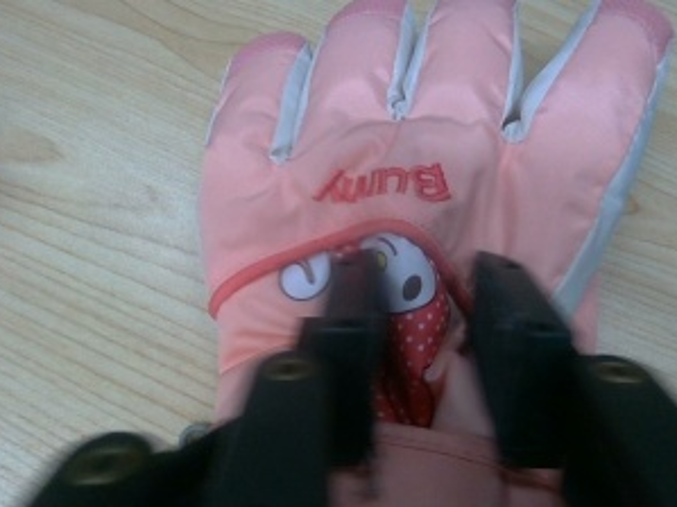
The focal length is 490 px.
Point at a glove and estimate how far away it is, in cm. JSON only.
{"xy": [388, 150], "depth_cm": 10.5}
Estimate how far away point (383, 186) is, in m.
0.100
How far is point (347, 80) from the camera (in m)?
0.116
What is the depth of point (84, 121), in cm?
14.8
